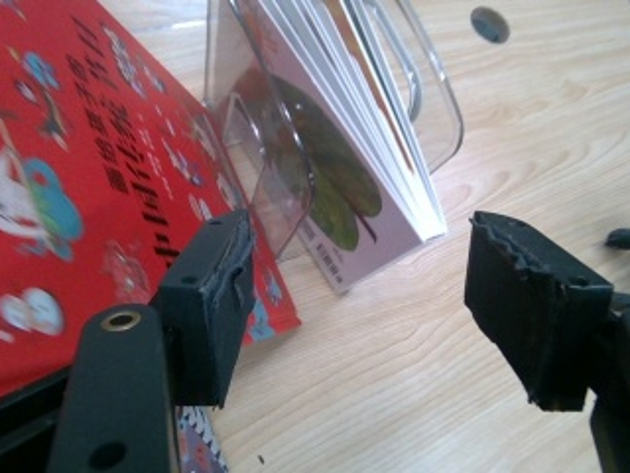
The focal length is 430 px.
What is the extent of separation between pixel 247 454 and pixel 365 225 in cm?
16.6

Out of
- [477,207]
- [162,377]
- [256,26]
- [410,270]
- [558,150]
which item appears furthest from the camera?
[558,150]

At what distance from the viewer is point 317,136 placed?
0.231m

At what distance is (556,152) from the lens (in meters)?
0.432

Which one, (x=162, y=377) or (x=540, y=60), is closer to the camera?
(x=162, y=377)

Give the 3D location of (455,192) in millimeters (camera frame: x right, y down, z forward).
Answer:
(126, -40, 382)

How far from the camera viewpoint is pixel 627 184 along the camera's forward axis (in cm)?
44.5

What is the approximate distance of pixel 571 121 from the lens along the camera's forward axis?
452 millimetres

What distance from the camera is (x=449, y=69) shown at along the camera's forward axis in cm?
42.8

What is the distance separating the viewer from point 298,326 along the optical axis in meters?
0.289

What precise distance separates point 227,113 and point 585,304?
28.1 centimetres

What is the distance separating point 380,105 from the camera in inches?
8.62

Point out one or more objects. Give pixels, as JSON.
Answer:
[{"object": "red book", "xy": [28, 186]}]

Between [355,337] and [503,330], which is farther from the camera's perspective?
[355,337]

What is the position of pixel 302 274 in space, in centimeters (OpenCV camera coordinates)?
(-1.0, 2.9, 32.0)

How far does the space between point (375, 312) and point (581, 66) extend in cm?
39.9

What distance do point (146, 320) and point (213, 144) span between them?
0.270 m

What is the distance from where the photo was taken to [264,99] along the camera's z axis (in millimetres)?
228
